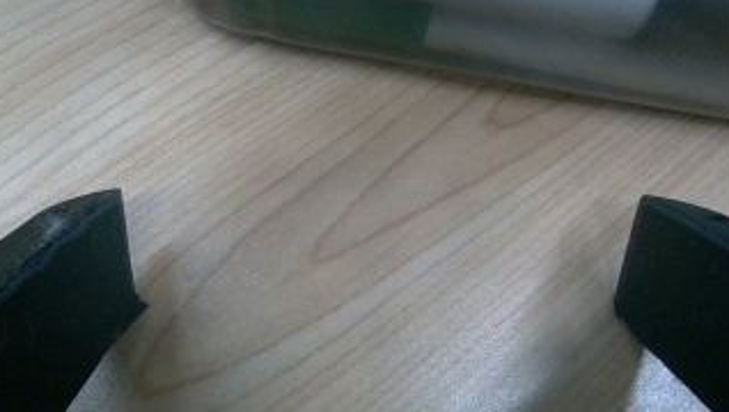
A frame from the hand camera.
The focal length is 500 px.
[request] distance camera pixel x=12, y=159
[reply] It's roughly 105 millimeters from the lens.
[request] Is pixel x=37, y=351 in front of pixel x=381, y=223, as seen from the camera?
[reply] yes
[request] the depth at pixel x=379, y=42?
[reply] That's 111 millimeters.
